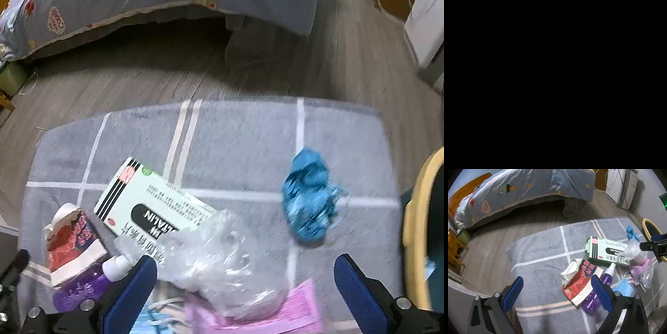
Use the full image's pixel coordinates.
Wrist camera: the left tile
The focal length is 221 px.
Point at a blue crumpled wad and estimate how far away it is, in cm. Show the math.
Pixel: (309, 192)
Opposite edges: (282, 186), (335, 209)
Size in pixels = √((335 − 282)² + (209 − 186)²) = 58 px
True size ≈ 5.0 cm
Depth = focal length × true size / size in pixels = 221 × 5.0 / 58 = 19.1 cm
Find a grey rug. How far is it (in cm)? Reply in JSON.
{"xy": [241, 135], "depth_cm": 22.3}
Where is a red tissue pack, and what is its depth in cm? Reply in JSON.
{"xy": [68, 242], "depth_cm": 18.1}
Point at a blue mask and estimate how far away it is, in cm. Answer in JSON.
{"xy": [144, 333], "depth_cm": 15.7}
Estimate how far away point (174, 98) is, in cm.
53.5
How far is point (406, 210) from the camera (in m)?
0.170
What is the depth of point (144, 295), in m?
0.088
